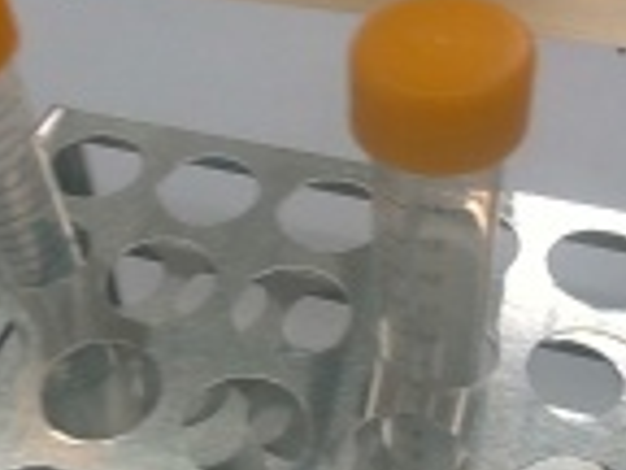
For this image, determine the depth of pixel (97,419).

13.7 centimetres.

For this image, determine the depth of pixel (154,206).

16.9 centimetres.

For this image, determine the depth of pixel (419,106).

10.4 centimetres.

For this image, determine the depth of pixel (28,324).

15.0 centimetres.

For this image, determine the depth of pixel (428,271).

12.5 centimetres.

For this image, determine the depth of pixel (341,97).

31.1 centimetres.

